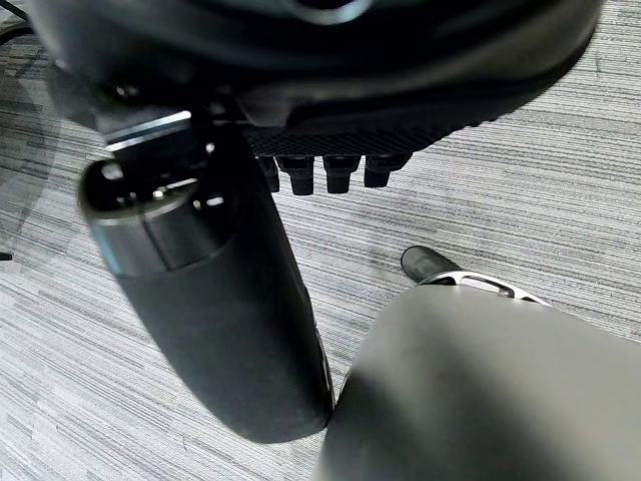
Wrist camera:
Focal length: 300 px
Could you estimate how far the spot at pixel (33, 391) is from the camera?
[a] 90.9 cm
[b] 51.5 cm
a
What's the distance from my viewpoint to the spot at pixel (152, 332)?
[a] 1.5 cm
[b] 6.1 cm
[c] 3.1 cm
b
Estimate, in the real 3D scene, the distance from the spot at pixel (499, 438) to the spot at pixel (190, 199).
[a] 9.8 cm
[b] 14.0 cm
[c] 28.5 cm
[d] 20.0 cm
a
I'd like to know which is nearer the camera: the spot at pixel (465, 361) or the spot at pixel (190, 199).
[a] the spot at pixel (190, 199)
[b] the spot at pixel (465, 361)
a
Estimate how far the spot at pixel (22, 460) lies from the spot at pixel (33, 391) in the physical scene.
[a] 14.3 cm
[b] 23.0 cm
[c] 37.0 cm
b
Estimate how far from the lens the spot at pixel (22, 460) is.
[a] 61.4 cm
[b] 41.4 cm
[c] 91.2 cm
[d] 135.4 cm
c
